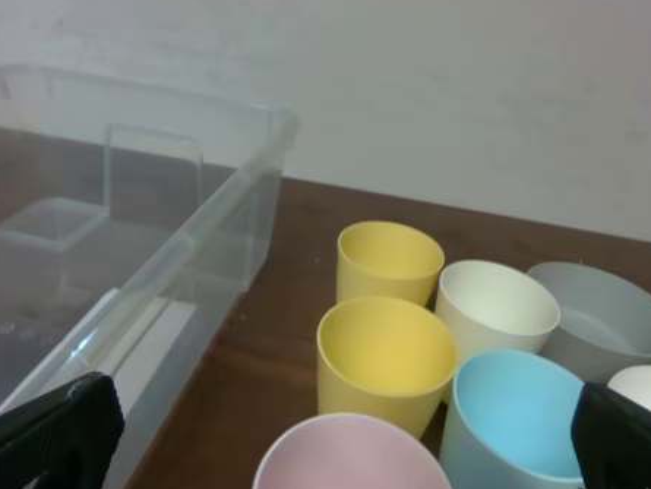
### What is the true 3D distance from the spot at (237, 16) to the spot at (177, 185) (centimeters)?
Roughly 22.7 centimeters.

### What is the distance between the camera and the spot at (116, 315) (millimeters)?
Roughly 180 millimeters.

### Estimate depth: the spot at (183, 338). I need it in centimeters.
Roughly 33.2 centimeters.

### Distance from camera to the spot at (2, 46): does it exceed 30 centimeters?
Yes.

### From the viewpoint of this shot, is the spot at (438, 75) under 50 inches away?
Yes.

